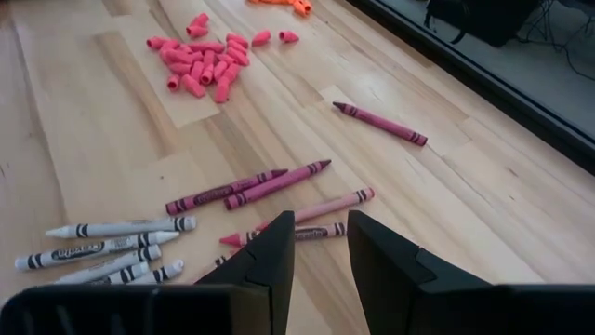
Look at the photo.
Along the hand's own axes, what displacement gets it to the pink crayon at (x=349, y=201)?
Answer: 28 mm right, 45 mm down, 106 mm forward.
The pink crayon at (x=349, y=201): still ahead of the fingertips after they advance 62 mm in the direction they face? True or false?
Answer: true
